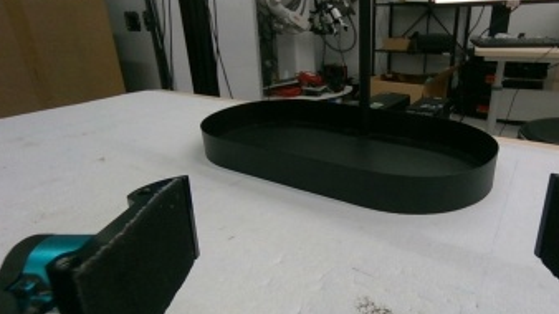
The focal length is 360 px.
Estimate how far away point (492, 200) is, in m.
0.270
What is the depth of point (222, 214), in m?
0.262
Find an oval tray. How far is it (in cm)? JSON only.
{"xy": [321, 146], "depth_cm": 38.6}
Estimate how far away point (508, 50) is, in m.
1.241
